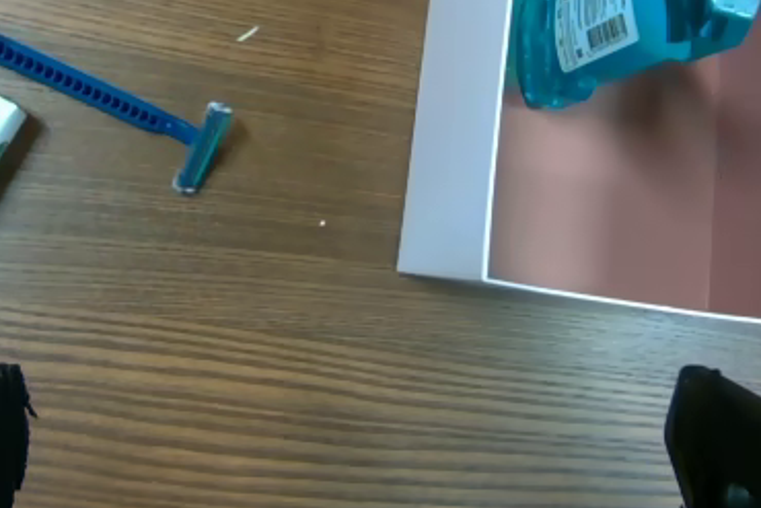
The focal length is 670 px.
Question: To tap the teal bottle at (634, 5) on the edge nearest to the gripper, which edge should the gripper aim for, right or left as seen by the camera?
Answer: left

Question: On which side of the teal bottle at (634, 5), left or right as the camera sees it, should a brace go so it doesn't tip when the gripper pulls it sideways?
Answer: left

